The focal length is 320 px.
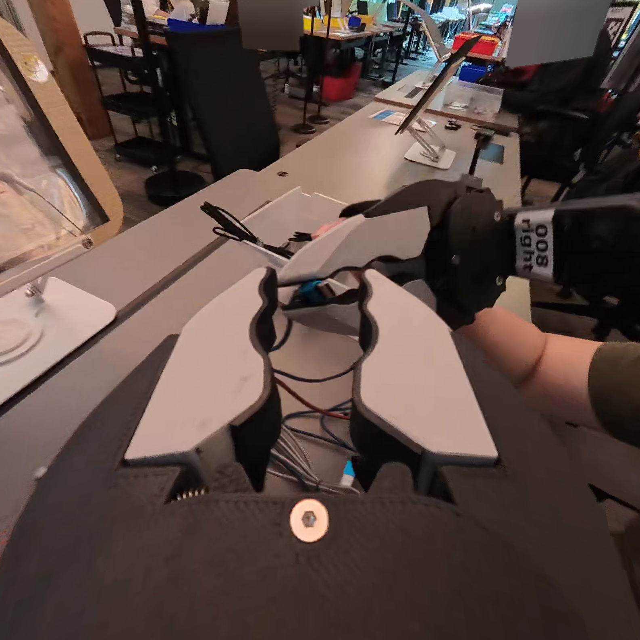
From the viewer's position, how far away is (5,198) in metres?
0.310

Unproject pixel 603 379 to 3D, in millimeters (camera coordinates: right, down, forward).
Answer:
(286, 58, 334)

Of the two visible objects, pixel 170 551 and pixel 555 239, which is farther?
pixel 555 239

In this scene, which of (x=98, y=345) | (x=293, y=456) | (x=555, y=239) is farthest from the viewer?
(x=98, y=345)

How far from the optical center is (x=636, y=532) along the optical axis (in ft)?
1.142

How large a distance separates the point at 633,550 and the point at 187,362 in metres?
0.474

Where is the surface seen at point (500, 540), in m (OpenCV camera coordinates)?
(0.027, 0.032, 0.051)

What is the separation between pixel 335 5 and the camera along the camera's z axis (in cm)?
273.9

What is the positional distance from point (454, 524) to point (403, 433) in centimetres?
1.9

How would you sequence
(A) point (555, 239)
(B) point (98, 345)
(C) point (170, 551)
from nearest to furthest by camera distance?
(C) point (170, 551), (A) point (555, 239), (B) point (98, 345)

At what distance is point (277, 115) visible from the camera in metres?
3.360

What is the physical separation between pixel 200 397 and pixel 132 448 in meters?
0.016

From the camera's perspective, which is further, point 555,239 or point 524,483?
point 555,239

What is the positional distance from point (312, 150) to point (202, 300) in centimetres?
81.4

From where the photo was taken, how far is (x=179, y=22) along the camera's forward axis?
1821 millimetres

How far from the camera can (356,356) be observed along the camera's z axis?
0.482 meters

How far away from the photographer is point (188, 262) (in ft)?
1.879

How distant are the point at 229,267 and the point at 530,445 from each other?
1.849ft

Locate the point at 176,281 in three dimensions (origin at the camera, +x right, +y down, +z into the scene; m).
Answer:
(-0.241, -0.067, 0.537)

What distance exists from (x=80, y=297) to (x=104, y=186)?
18.7 centimetres

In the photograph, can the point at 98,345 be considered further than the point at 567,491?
Yes

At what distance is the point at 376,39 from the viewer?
464.5 cm

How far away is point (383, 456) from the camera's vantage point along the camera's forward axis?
73mm
